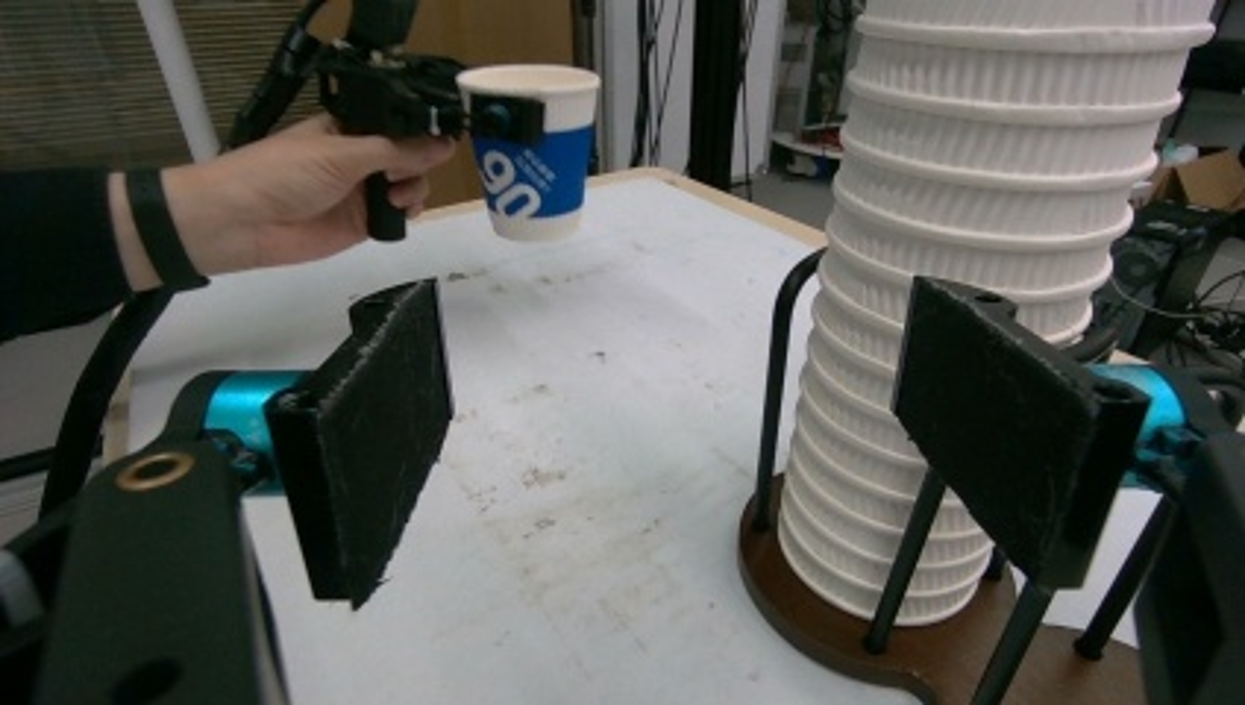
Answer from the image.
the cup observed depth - 338 mm
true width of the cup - 64 mm
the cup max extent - 103 mm
